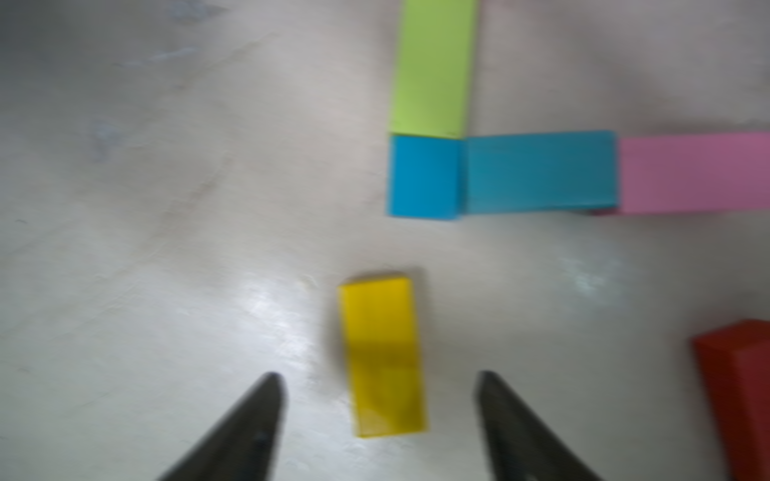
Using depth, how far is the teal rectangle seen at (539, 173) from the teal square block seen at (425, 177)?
That's roughly 4.6 centimetres.
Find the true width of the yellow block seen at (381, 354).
3.0 centimetres
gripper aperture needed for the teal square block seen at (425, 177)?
That'd be about 2.9 centimetres.
